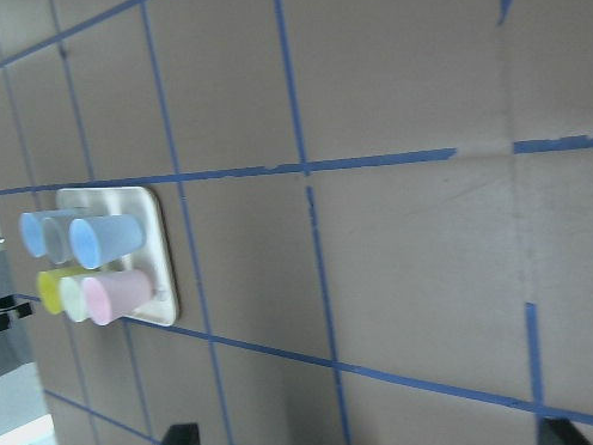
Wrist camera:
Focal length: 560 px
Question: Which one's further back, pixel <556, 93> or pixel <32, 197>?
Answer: pixel <32, 197>

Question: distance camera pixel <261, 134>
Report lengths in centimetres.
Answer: 65.8 cm

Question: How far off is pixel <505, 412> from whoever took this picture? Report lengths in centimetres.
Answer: 51.7 cm

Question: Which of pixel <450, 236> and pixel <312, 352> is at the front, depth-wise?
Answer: pixel <450, 236>

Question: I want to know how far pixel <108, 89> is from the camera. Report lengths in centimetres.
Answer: 85.5 cm

